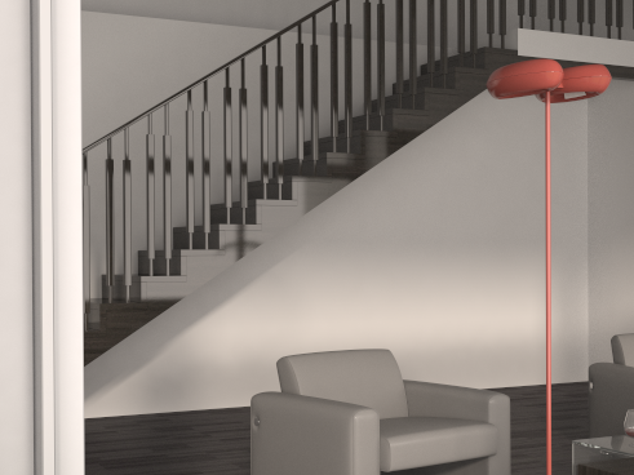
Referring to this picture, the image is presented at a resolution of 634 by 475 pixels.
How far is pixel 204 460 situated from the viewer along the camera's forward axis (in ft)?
22.1

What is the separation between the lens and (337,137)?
8.79 metres

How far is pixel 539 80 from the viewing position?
11.3ft

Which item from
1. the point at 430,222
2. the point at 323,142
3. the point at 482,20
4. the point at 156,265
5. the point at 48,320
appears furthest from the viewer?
the point at 482,20

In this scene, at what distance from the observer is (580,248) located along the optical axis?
415 inches

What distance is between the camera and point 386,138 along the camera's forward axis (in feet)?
28.1

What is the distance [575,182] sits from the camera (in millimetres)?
10529

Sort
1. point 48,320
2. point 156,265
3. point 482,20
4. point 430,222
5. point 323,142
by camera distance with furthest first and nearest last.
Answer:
point 482,20 > point 430,222 > point 323,142 > point 156,265 > point 48,320

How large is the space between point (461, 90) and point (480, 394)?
399cm

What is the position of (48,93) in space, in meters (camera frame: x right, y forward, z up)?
(-0.39, 1.71, 0.21)

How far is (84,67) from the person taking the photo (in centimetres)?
862

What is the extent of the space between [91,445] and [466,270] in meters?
3.98

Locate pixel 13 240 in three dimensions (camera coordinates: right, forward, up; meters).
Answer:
(-0.45, 1.73, -0.01)

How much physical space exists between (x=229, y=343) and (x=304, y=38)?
100 inches

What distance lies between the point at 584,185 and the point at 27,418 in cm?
935

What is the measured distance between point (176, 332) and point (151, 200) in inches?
57.4

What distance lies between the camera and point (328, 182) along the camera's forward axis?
8349 mm

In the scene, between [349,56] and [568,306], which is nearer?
[349,56]

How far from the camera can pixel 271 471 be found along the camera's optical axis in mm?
5316

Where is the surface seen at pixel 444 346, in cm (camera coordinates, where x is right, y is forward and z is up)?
(111, 990, -95)

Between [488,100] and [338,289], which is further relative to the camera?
[488,100]

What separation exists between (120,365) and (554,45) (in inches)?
168
